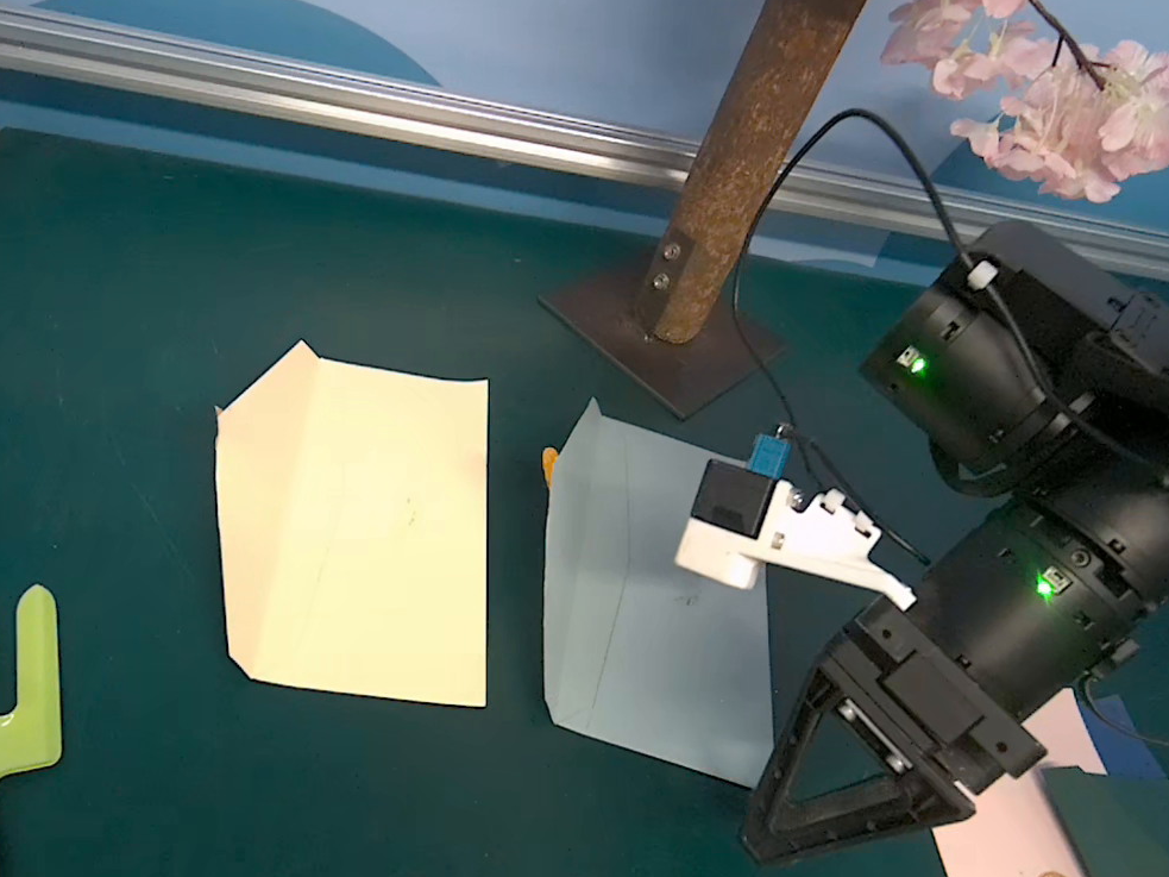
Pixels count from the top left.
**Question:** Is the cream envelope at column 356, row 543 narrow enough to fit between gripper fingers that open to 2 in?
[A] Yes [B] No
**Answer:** B

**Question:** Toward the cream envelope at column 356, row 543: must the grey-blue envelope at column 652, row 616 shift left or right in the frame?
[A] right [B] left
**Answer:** B

